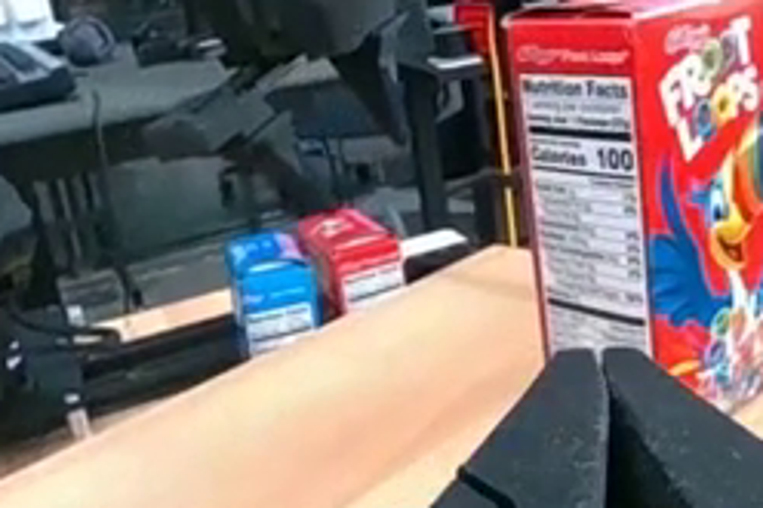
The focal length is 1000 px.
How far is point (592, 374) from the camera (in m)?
0.10
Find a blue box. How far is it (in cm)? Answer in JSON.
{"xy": [272, 278], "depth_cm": 54.9}
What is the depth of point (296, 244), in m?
0.60
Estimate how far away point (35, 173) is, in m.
0.97
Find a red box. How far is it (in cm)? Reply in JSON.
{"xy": [650, 66], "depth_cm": 27.4}
